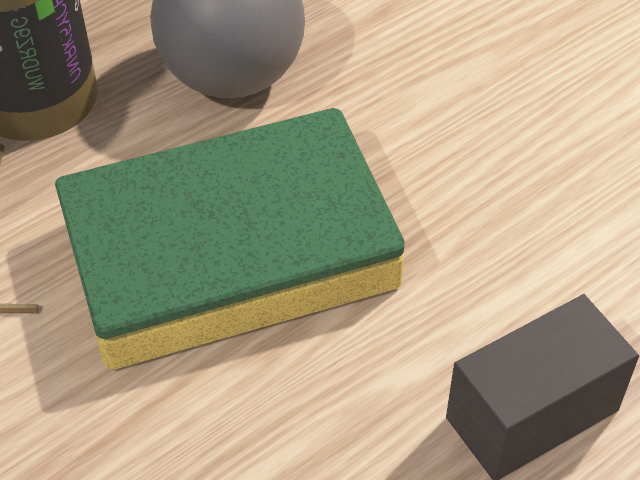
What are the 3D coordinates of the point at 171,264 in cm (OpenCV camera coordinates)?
(-4.7, 0.8, 38.3)

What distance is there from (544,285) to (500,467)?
7.6 centimetres

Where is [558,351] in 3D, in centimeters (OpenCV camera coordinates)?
(6.9, 3.2, 35.3)

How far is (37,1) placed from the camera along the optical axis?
1.324 ft

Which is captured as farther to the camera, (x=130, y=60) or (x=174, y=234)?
(x=130, y=60)

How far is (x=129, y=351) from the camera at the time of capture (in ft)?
1.251

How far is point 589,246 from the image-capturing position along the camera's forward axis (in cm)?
41.8

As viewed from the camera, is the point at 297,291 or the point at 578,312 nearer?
the point at 578,312

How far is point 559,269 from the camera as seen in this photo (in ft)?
1.351

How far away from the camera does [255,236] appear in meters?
0.390

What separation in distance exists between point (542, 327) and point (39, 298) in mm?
167

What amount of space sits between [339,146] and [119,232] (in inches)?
3.16

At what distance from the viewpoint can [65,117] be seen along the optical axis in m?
0.448

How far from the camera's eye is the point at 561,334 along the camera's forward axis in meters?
0.357

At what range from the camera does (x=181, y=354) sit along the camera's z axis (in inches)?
15.43

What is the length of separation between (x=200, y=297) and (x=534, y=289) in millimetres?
113

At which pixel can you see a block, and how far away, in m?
(539, 386), 0.346 m

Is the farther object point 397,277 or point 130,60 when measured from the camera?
point 130,60
